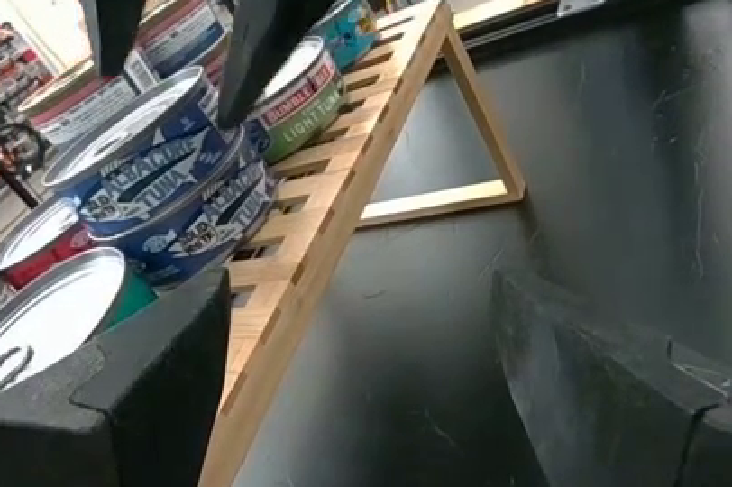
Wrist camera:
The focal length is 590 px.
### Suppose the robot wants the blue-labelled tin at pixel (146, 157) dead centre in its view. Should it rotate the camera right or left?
left

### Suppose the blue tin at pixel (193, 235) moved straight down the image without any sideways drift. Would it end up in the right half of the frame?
no

